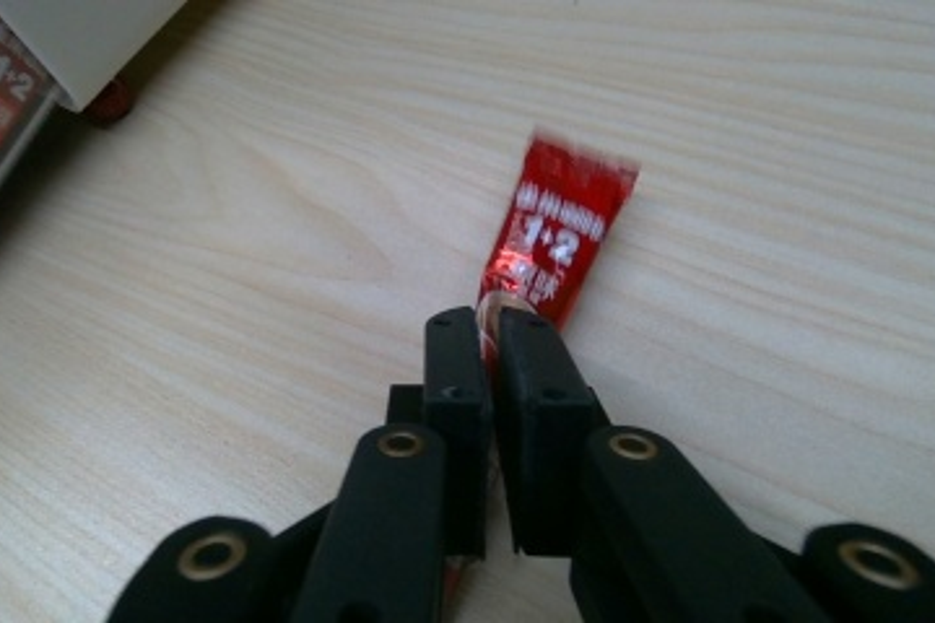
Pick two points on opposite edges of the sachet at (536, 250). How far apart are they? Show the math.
Real size ≈ 2.0 cm
Opposite edges: (498, 237), (588, 270)
Size in the image = √((588 − 498)² + (270 − 237)²) = 96 px
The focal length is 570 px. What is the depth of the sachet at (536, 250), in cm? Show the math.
Distance = focal length × real size ÷ size in the image = 570 × 2.0 ÷ 96 = 11.9 cm
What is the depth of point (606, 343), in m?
0.133
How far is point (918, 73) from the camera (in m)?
0.156
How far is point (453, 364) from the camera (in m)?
0.087
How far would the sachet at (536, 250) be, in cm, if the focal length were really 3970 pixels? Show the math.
Distance = focal length × real size ÷ size in the image = 3970 × 2.0 ÷ 96 = 82.7 cm
